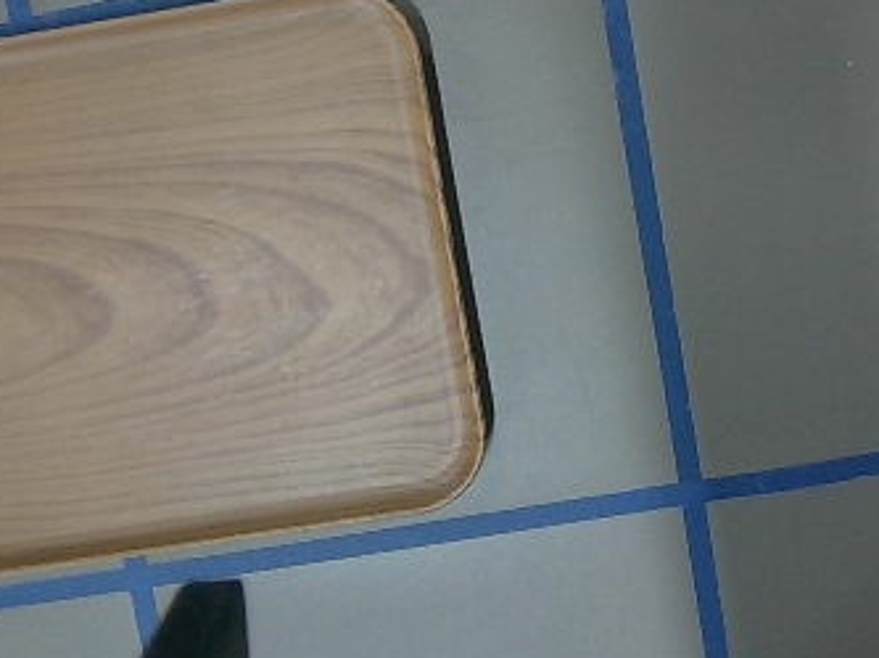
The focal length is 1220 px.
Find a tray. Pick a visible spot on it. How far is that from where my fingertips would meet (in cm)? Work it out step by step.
Where the fingertips would meet: at (611, 606), depth ≈ 16.0 cm
Tray: at (96, 289), depth ≈ 51.3 cm
Ahead = object depth - fingertip depth = 51.3 - 16.0 = 35.3 cm
Right of the fingertips ≈ -19.0 cm
Down from the fingertips ≈ -0.5 cm
Distance = √(ahead² + right² + down²) = √(35.3² + (-19.0)² + (-0.5)²) = 40.1 cm
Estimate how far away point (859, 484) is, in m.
0.52
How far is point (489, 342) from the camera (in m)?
0.51
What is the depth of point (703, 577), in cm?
52.2
